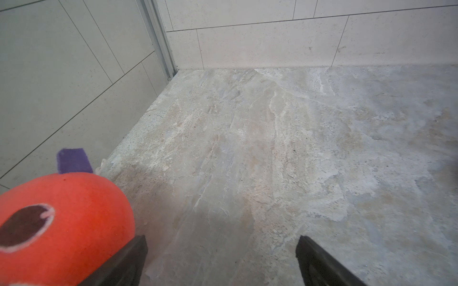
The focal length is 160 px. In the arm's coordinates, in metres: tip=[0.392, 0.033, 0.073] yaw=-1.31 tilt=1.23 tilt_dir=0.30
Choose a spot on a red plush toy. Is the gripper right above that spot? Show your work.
Red plush toy: at (61, 222)
Spot straight below the gripper: (231, 263)
Error right in the picture ≈ -0.089 m
Error up in the picture ≈ 0.005 m
Picture right, in the arm's axes = (cos(yaw), sin(yaw)) = (cos(-1.31), sin(-1.31)) = (0.258, -0.966)
Picture up, in the arm's axes = (-sin(yaw), cos(yaw)) = (0.966, 0.258)
Move = error right * picture right + error up * picture up = -0.089 * (0.258, -0.966) + 0.005 * (0.966, 0.258) = (-0.018, 0.087) m
New position = tip + move = (0.392, 0.033) + (-0.018, 0.087) = (0.374, 0.120) m
Length of the move = sqrt((-0.018)^2 + 0.087^2) = 0.089 m
Lined up (within 0.02 m)? 0.089 >= 0.02, so no
